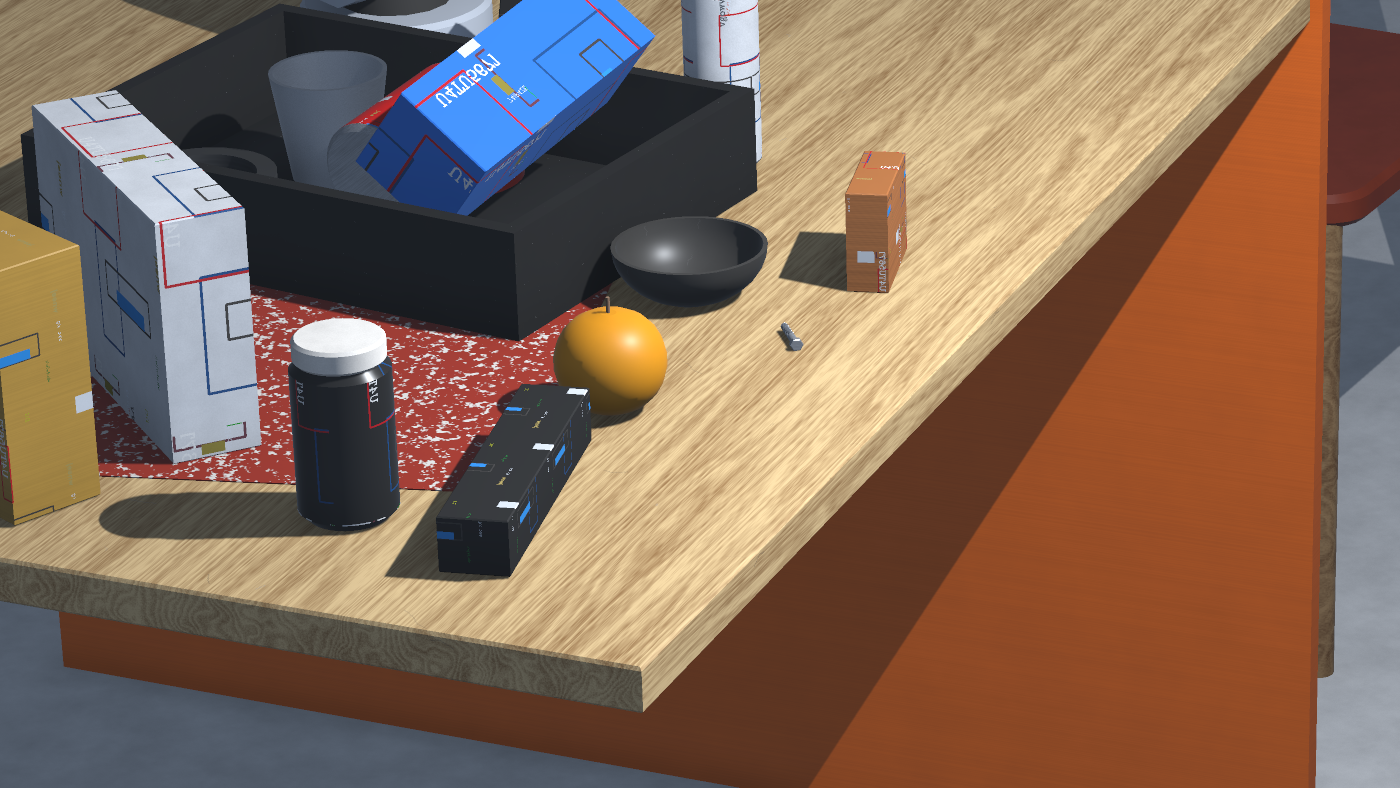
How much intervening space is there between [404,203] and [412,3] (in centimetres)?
49.3

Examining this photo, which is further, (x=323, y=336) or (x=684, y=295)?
(x=684, y=295)

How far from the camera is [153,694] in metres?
4.570

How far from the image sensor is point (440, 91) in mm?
3326

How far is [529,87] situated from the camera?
3368 millimetres

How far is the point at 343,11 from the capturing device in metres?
3.782

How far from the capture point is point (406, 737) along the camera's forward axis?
14.688 feet

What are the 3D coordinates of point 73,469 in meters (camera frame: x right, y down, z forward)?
(-0.377, 0.045, 3.061)

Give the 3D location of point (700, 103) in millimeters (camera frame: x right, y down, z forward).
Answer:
(0, -200, 3496)

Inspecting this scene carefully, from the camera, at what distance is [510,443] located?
304.3 centimetres

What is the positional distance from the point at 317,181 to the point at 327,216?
8.13 inches

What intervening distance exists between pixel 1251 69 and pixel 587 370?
819 millimetres

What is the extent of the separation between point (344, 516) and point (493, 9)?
945 millimetres

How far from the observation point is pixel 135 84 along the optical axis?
352.9cm

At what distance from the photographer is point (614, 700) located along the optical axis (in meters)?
2.860

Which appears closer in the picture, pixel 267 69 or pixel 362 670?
pixel 267 69

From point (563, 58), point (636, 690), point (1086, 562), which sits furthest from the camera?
point (1086, 562)
